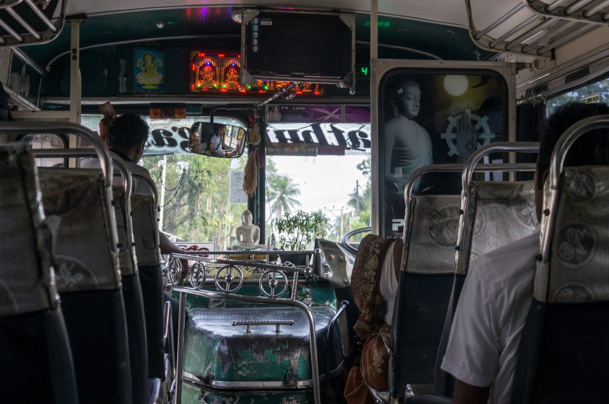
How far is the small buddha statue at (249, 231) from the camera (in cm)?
646.9
